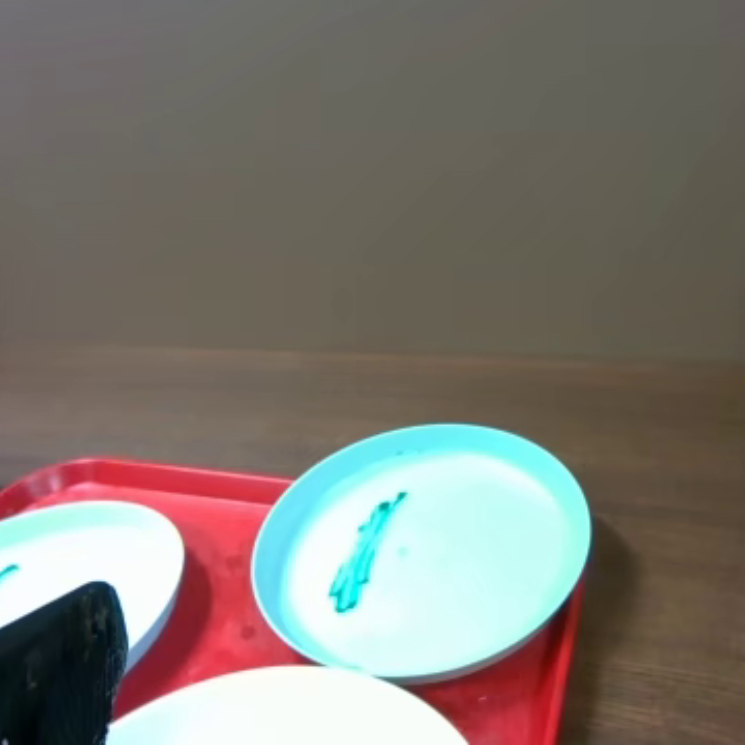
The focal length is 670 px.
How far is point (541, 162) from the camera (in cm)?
57.3
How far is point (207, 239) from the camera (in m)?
0.691
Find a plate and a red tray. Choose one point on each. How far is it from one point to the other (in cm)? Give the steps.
Plate: pixel (423, 541), depth ≈ 38.5 cm
Red tray: pixel (501, 704), depth ≈ 29.7 cm
Offset in the image plane ≈ 6.3 cm
Depth offset = 38.5 - 29.7 = 8.8 cm
Straight-line distance = √(offset in the image plane² + depth offset²) = √(6.3² + 8.8²) = 10.8 cm
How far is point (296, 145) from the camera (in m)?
0.625
